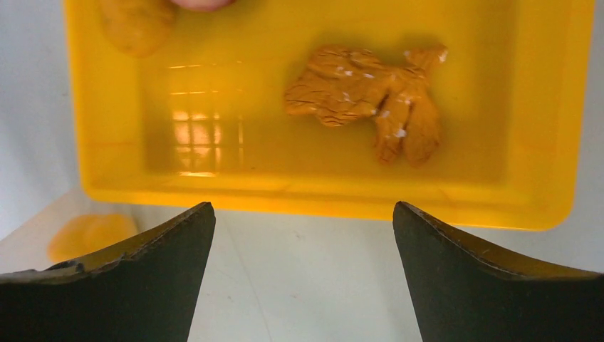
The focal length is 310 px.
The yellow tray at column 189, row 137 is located 20 centimeters from the end effector's fingertips.
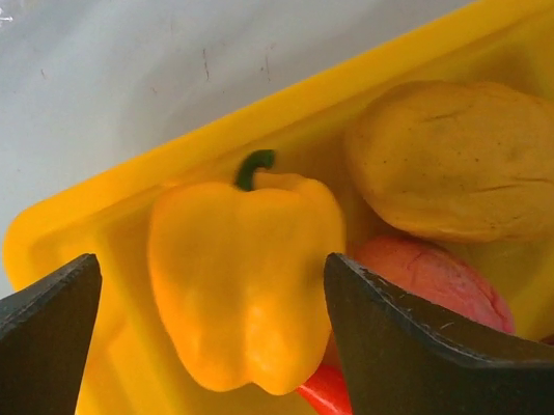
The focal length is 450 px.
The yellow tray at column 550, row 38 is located 19 centimeters from the end effector's fingertips.
